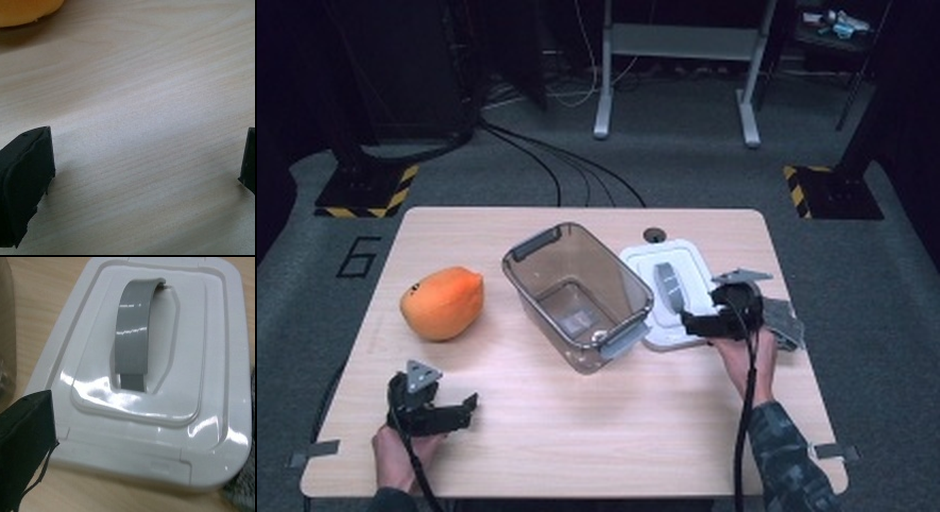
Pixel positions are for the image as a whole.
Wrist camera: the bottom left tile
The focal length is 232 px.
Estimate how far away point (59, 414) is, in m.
0.173
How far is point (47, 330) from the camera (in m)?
0.224
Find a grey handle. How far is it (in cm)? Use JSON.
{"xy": [136, 331], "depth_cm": 16.3}
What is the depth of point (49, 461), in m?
0.159
